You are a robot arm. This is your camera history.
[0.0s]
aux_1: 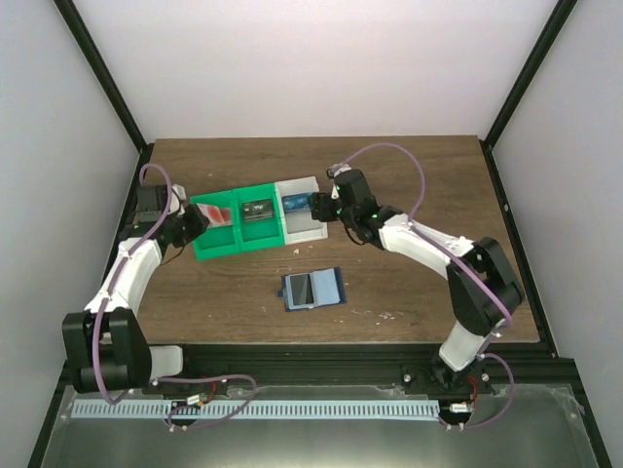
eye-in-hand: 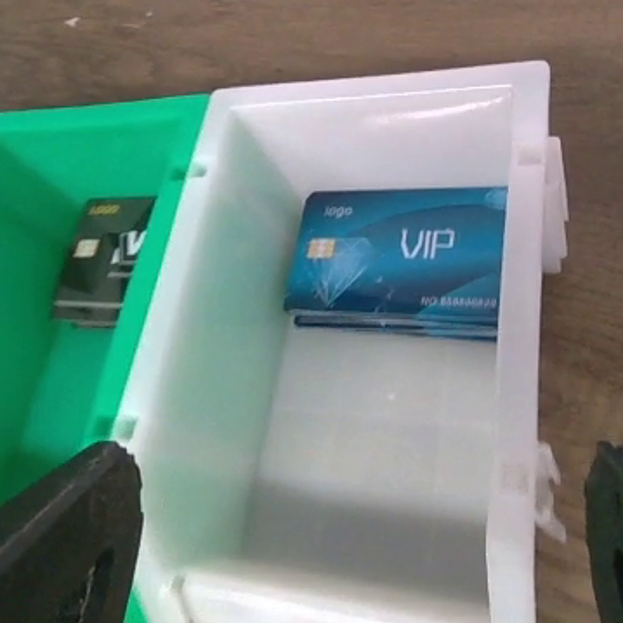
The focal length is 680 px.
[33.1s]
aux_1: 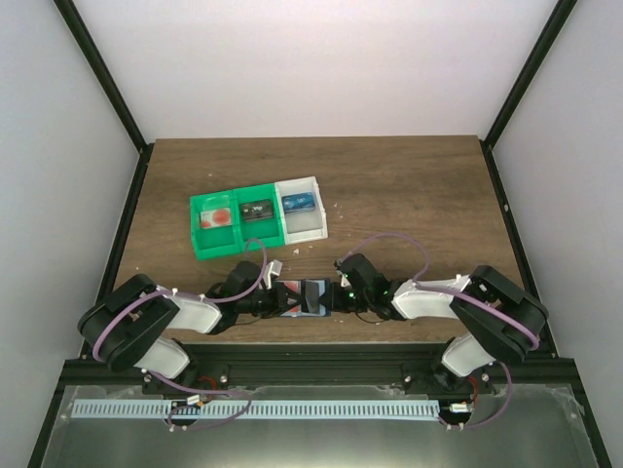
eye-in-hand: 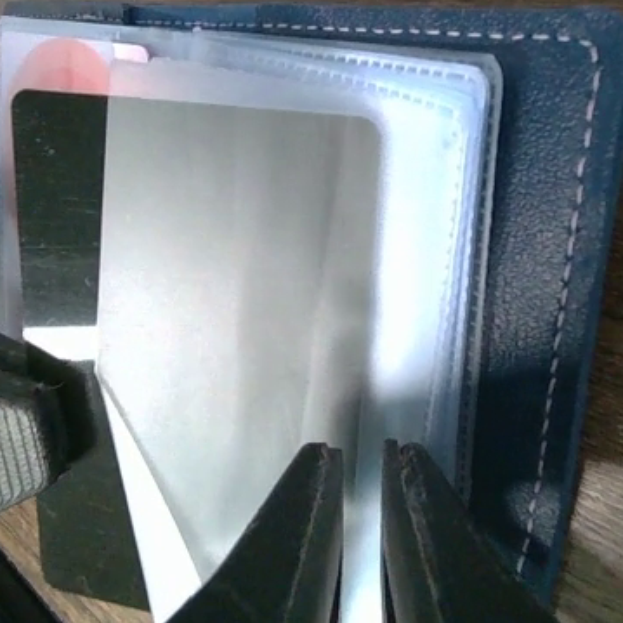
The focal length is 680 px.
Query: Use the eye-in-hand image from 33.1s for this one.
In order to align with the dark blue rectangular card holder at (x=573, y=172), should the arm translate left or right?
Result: right
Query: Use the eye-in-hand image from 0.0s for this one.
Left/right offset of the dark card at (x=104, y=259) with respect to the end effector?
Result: left by 0.117 m
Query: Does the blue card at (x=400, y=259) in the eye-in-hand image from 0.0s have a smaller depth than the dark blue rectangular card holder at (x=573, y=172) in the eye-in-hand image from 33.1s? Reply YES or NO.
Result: NO
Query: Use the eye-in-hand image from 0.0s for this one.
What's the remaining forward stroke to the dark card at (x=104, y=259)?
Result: 0.202 m
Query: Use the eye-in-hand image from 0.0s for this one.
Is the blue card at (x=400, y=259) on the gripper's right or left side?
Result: right
